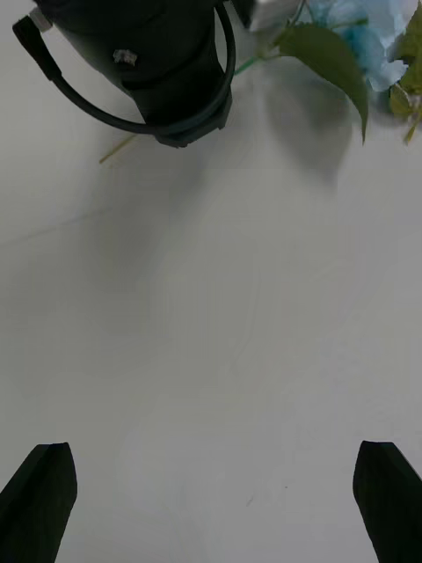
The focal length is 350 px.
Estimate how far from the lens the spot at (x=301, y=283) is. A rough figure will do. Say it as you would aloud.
thirty-one centimetres
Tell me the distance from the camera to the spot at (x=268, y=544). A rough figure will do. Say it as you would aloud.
twenty-nine centimetres
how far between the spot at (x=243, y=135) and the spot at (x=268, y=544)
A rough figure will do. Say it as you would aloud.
thirty-six centimetres
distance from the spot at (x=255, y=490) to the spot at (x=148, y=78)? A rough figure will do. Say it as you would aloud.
thirty-two centimetres
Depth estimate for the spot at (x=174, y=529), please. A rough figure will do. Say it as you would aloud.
thirty centimetres
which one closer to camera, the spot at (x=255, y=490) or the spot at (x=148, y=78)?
the spot at (x=148, y=78)
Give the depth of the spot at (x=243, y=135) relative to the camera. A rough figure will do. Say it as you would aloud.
thirty-two centimetres
